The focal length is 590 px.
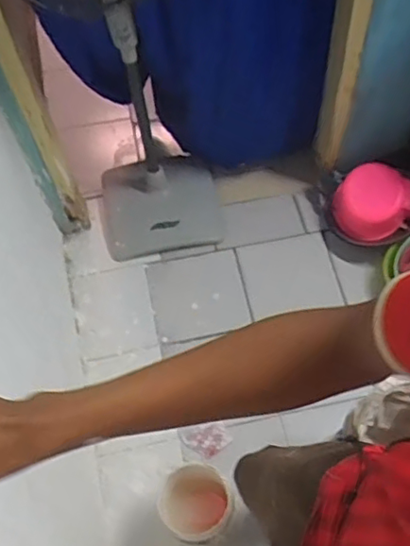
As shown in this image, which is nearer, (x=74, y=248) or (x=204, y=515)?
(x=204, y=515)

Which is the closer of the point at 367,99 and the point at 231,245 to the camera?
the point at 367,99

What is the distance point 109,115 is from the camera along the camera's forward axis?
7.114 ft

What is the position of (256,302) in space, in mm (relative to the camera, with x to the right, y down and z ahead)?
(163, 102, 1843)

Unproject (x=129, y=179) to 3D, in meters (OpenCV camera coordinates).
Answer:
(-0.231, -0.276, 1.973)

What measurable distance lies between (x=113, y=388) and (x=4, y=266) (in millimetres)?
1250

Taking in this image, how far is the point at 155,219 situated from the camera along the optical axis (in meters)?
1.906

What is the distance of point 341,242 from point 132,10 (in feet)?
2.813

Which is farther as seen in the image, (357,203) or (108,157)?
(108,157)

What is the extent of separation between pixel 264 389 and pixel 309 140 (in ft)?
4.949

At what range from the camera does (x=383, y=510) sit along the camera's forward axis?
47.1 centimetres

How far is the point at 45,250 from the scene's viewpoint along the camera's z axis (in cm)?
179.7

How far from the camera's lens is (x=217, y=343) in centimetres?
44.4

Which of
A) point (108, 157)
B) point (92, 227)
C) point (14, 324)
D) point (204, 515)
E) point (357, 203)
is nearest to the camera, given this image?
point (204, 515)

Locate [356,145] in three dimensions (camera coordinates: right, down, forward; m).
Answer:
(0.460, -0.366, 1.846)

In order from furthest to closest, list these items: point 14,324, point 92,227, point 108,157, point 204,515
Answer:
point 108,157 > point 92,227 > point 14,324 > point 204,515

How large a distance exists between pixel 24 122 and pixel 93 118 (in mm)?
609

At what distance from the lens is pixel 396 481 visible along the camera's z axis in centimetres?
47.0

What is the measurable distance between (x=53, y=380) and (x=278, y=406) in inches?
50.33

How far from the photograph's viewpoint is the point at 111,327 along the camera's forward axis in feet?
5.896

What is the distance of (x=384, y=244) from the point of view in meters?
1.825

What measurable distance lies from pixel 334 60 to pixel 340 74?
4.1 centimetres

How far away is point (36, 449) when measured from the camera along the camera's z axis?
0.384m
